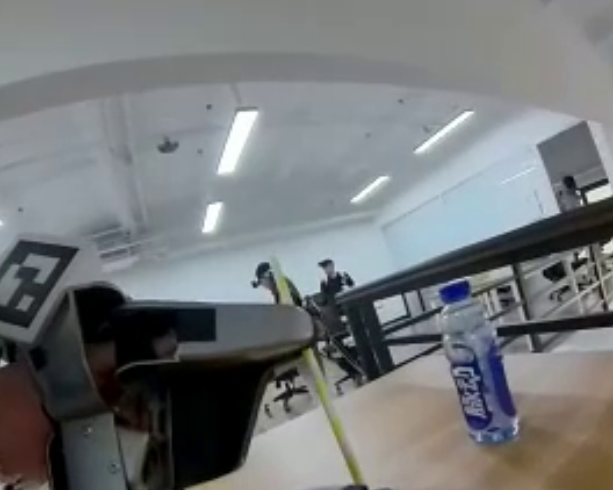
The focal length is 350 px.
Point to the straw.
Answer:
[335, 423]

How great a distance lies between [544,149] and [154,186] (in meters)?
5.325

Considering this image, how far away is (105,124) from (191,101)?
2.843 ft

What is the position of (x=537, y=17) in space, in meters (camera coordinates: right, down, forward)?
(2.156, -2.380, 2.857)

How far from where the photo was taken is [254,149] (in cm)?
450.4

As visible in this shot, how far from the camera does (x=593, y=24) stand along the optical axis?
308.2 centimetres

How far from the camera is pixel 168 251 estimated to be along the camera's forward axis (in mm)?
5358

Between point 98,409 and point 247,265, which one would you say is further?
point 247,265

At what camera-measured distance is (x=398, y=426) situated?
20.66 inches

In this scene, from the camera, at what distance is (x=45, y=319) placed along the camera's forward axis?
149 millimetres

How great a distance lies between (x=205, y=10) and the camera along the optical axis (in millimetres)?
1574

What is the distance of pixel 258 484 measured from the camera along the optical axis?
0.482 meters

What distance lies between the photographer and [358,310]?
4.590ft

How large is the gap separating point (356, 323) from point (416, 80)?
65.53 inches

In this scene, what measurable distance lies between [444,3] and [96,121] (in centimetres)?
316.4

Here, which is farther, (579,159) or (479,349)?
(579,159)

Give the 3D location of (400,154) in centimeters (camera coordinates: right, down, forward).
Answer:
(140.7, -142.1, 531.2)

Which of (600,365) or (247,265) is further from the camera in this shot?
(247,265)

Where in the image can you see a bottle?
(477, 365)
